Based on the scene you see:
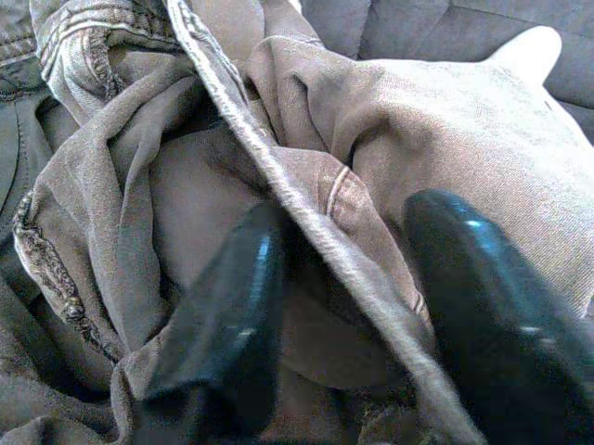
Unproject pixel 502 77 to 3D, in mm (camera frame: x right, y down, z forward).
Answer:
(85, -60, 154)

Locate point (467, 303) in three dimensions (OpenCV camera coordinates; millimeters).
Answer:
(30, 14, 66)

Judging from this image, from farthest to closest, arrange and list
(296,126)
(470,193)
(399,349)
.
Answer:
(296,126) > (470,193) > (399,349)

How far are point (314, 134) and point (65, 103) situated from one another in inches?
3.54

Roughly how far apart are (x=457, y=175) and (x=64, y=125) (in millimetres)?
160

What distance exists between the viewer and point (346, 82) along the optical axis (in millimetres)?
139

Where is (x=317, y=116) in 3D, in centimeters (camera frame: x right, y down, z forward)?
(0.8, -4.0, 14.3)

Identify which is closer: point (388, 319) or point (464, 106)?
point (388, 319)

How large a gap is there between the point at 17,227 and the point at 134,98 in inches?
2.14

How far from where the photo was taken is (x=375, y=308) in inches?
2.70

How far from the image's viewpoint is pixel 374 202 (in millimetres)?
113

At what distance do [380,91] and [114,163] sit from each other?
85 millimetres

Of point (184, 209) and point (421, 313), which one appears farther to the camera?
point (184, 209)

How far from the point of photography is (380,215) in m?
0.111

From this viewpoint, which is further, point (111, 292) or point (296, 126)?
point (296, 126)

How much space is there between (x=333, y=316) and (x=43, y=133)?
0.485ft

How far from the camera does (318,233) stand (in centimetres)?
7.5

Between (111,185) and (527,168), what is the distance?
0.376ft

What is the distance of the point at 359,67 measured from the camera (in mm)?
142

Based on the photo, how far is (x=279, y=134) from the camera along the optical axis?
149 millimetres

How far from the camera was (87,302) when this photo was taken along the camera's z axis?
11.4cm

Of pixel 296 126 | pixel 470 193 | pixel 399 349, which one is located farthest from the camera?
pixel 296 126

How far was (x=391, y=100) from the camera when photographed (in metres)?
0.116
